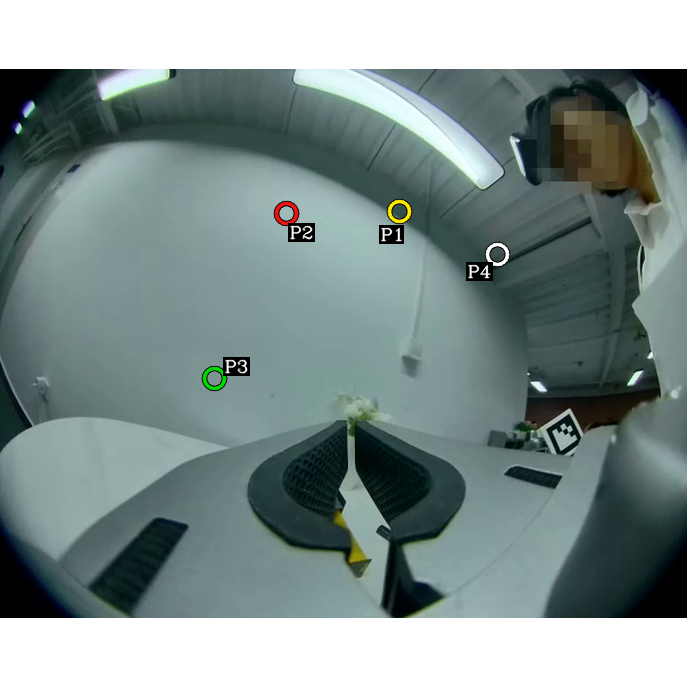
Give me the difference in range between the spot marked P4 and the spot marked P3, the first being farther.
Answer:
693 millimeters
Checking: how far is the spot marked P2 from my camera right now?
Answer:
673 millimeters
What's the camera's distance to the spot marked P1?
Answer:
945 millimeters
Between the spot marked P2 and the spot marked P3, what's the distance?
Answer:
772 millimeters
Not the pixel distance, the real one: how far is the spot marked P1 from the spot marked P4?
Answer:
1134 millimeters
